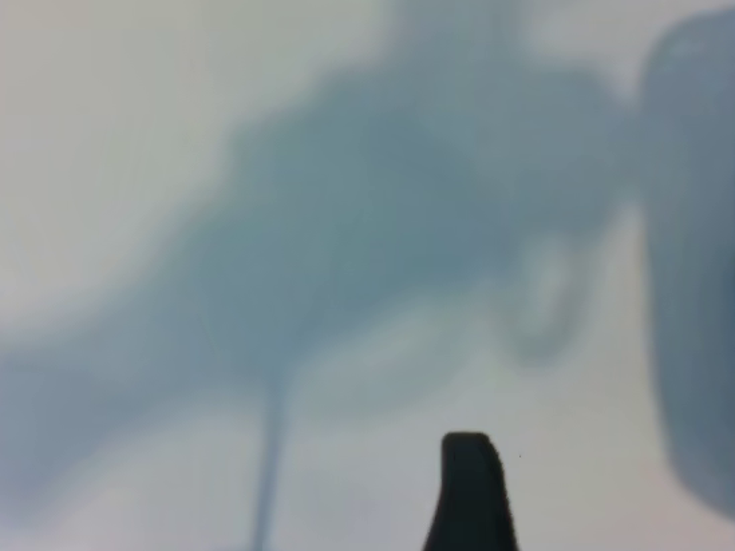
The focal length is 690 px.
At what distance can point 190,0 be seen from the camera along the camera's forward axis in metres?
0.283

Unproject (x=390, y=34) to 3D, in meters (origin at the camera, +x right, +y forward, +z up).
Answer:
(0.009, 0.274, 0.097)

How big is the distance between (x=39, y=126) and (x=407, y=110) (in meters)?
0.151

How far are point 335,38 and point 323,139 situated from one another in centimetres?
4.2

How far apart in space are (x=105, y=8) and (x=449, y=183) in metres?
0.163

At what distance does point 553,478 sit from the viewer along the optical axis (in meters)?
0.259

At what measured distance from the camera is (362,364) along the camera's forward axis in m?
0.268

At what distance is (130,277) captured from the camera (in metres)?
0.279

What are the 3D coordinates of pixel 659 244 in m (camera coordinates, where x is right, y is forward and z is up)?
(0.108, 0.259, 0.012)

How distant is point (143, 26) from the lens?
0.285m

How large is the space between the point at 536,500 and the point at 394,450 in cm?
5.4

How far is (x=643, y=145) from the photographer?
0.261 m

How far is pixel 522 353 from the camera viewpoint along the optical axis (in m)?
0.262

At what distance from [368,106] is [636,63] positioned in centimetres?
10.3

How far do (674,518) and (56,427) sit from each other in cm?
23.8

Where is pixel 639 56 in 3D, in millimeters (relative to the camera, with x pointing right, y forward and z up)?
(103, 262, 83)

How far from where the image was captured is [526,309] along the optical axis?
263 millimetres

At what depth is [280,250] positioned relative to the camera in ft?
0.896
